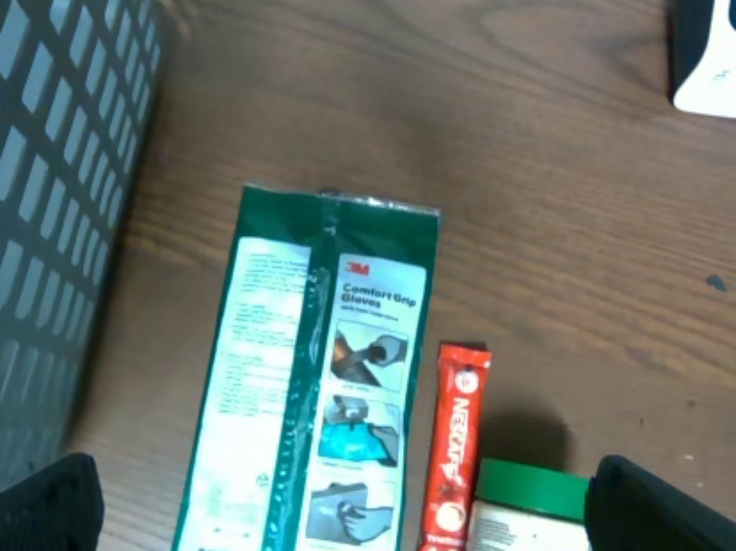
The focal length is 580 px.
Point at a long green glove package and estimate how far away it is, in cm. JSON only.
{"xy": [290, 516], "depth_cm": 34.3}
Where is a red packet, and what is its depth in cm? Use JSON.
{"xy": [464, 361], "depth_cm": 38.1}
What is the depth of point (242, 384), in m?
0.364
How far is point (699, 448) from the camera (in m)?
0.382
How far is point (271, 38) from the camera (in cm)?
44.1
